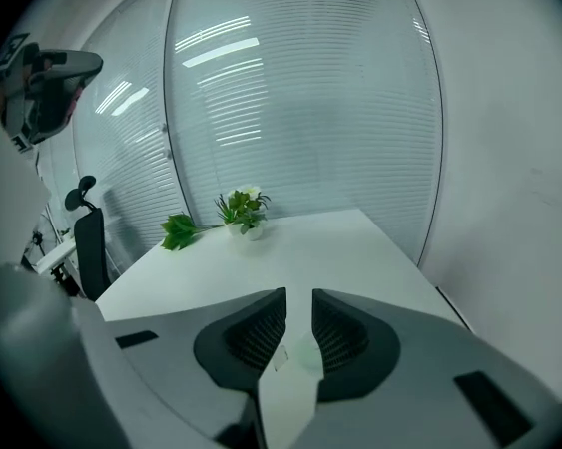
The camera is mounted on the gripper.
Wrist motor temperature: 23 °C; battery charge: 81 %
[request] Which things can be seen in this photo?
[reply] A white table, a potted plant, a large green leaf, a black office chair, a glass partition with blinds, and a gripper with two black fingers.
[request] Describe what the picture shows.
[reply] A gripper with two black fingers points over a white table with a small potted plant on it, in front of a glass partition with closed blinds.
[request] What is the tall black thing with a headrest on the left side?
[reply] It is an office chair.
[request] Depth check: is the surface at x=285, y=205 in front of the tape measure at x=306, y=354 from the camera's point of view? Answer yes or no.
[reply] no
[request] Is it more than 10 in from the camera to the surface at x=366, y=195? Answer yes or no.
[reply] yes
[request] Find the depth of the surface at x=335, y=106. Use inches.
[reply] about 15.7 in
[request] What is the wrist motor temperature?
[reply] 23 °C
